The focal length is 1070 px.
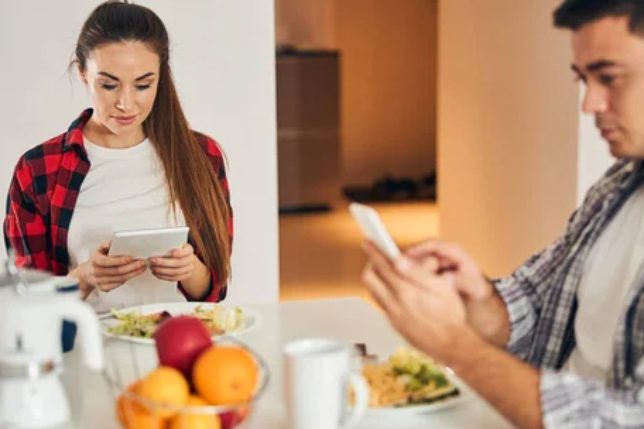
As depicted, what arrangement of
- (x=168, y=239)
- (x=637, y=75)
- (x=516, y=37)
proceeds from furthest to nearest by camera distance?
(x=516, y=37)
(x=168, y=239)
(x=637, y=75)

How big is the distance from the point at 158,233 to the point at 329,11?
602 centimetres

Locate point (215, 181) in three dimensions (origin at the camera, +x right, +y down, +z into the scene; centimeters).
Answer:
(-29, -9, 292)

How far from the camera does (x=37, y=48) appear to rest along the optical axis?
3.14 meters

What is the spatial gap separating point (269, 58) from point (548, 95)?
135cm

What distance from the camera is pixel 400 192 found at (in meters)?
7.90

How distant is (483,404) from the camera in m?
1.50

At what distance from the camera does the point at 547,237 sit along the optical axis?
4.27m

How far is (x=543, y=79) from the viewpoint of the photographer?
4211mm

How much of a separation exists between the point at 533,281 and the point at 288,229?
4987 millimetres

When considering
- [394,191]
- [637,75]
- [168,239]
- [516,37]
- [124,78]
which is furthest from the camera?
[394,191]

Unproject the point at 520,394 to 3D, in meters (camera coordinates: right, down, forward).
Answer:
(0.25, 0.22, 1.33)

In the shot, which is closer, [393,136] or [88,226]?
[88,226]

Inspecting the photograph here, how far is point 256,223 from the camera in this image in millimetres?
3389

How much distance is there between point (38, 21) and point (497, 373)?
2203 mm

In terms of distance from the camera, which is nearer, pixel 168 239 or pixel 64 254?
pixel 168 239

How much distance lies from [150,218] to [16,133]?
66 centimetres

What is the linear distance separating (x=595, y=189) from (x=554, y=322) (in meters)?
0.26

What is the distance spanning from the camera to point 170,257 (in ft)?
7.81

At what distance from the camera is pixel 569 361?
1763mm

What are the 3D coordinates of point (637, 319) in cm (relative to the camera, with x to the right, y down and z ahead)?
(45, 15, 151)

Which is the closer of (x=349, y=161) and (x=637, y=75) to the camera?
(x=637, y=75)

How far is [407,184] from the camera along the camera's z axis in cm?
789
